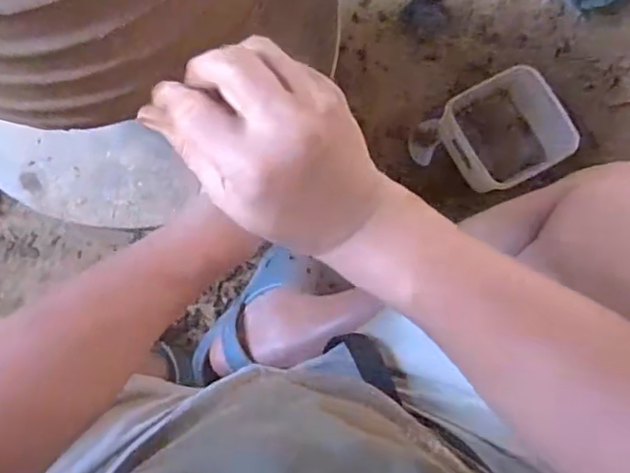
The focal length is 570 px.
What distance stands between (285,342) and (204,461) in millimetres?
271

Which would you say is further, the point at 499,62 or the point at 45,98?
the point at 499,62

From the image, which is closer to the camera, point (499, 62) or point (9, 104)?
point (9, 104)

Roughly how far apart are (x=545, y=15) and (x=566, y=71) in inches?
3.62

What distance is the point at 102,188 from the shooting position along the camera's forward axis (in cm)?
52.3

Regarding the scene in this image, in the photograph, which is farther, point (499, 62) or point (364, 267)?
point (499, 62)

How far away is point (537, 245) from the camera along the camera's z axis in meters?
0.545

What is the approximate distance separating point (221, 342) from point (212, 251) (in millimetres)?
245

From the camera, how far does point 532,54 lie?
30.43 inches

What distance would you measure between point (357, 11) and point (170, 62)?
0.563 metres

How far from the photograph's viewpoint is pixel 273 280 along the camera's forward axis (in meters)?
0.698

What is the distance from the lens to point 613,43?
812 millimetres

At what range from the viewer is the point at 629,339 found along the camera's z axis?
1.117 feet

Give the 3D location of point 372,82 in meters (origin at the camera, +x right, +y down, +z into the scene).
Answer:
(0.080, -0.220, 0.806)

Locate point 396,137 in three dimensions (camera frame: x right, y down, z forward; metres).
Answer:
(0.111, -0.142, 0.805)

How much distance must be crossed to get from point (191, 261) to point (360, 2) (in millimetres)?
553

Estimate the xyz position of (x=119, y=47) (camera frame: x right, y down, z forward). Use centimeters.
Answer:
(-10.4, -10.1, 28.8)

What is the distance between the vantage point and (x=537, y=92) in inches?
29.31

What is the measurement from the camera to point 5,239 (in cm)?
78.1

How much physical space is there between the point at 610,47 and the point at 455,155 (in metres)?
0.267

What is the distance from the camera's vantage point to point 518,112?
76.5 cm
